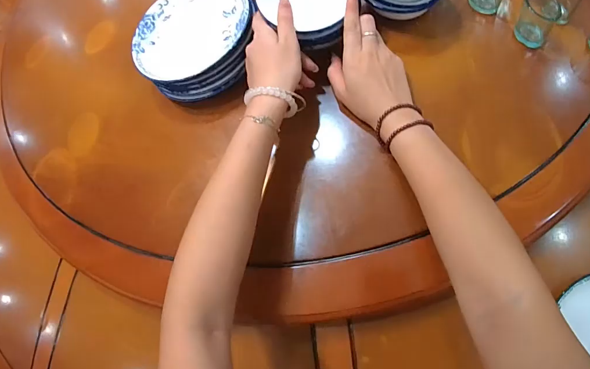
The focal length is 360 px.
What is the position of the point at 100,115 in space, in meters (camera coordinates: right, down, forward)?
(-0.298, -0.099, 0.479)

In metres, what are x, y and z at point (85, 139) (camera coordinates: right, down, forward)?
(-0.315, -0.060, 0.464)

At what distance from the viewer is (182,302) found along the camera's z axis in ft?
0.82

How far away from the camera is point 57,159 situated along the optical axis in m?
0.46

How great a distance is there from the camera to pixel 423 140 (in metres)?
0.30

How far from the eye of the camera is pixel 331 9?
34.8cm

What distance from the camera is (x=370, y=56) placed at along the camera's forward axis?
13.41 inches

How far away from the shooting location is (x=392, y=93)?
1.136ft

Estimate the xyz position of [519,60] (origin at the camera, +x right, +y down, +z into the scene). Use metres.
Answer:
(0.281, -0.149, 0.362)

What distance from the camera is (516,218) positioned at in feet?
1.07

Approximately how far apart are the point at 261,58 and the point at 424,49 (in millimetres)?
206

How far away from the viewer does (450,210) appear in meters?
0.26

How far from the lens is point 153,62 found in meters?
0.39
